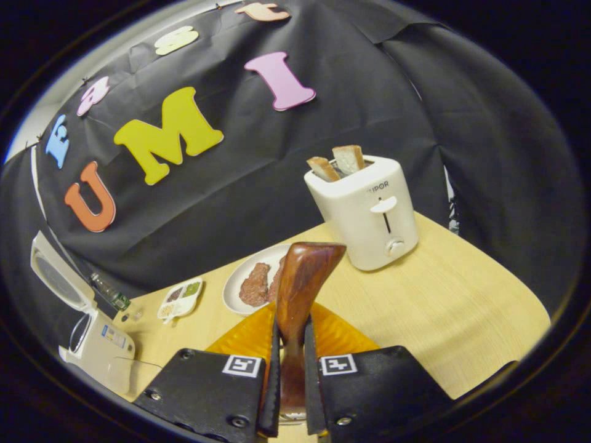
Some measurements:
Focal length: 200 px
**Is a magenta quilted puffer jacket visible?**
nope

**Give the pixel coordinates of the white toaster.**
(368, 210)

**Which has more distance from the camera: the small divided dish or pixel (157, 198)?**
pixel (157, 198)

